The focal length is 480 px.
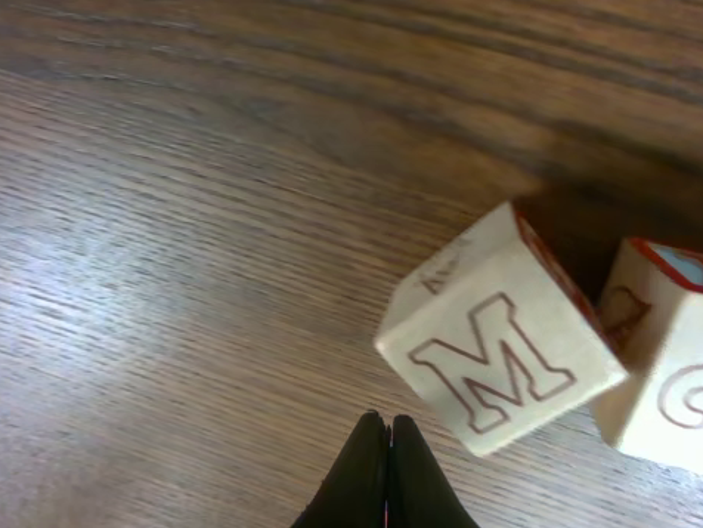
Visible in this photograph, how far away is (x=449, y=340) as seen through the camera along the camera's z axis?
0.253 ft

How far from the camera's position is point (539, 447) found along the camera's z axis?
114 millimetres

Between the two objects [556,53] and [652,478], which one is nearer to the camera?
[556,53]

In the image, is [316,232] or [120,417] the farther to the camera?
[120,417]

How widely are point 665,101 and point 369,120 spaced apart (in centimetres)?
5.6

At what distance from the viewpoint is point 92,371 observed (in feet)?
0.46

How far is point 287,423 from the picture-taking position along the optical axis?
0.13 meters

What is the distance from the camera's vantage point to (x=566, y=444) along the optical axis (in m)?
0.11

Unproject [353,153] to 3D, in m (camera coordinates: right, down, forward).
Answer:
(0.001, -0.023, 0.102)

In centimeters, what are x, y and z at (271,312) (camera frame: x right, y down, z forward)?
(-2.0, 1.2, 12.0)

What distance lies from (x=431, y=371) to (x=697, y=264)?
0.170ft

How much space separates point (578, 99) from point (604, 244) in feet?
0.10

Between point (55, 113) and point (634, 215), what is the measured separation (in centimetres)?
13.0

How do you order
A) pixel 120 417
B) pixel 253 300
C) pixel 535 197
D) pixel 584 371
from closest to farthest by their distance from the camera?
pixel 584 371
pixel 535 197
pixel 253 300
pixel 120 417

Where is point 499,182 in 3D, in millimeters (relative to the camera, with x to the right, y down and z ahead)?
(30, -17, 96)

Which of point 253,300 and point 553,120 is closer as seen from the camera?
point 553,120

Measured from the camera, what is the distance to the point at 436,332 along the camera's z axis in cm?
7.7

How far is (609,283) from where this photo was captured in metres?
0.09

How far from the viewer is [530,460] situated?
4.57 inches

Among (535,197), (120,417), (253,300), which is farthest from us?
(120,417)

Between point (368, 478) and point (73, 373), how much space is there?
0.366ft

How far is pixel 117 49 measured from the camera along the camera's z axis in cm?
10.7

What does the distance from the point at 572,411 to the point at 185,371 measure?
100 mm
